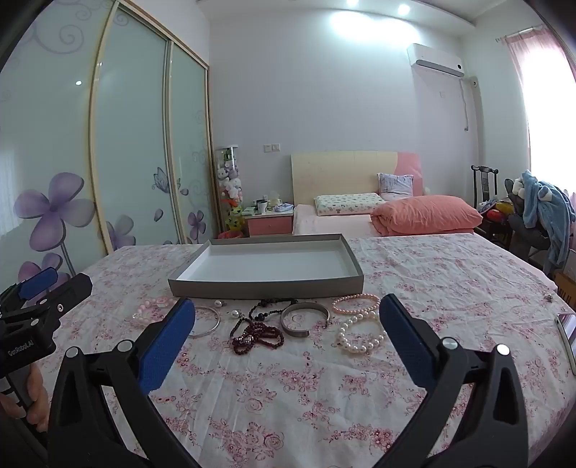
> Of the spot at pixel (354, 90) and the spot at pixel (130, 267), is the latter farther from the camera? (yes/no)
No
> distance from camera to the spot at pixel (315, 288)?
1.1 ft
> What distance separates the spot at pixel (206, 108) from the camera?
6.9 ft
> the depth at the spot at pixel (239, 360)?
0.7 ft
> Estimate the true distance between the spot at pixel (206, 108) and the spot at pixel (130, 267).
7.5 ft
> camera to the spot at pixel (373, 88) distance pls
6.5 ft
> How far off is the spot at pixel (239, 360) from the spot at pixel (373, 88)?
8.9 ft
